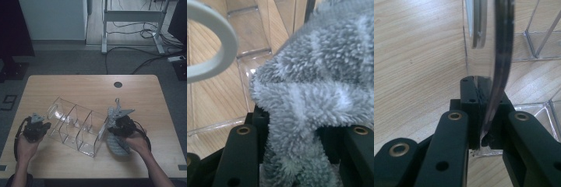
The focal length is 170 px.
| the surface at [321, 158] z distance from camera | 80 mm |
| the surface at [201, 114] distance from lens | 171 mm |
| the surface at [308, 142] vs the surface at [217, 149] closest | the surface at [308, 142] |
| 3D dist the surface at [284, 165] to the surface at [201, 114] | 126 mm |
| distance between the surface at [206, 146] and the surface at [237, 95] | 58 mm |
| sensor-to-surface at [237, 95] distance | 179 mm |
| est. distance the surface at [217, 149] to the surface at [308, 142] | 111 mm |
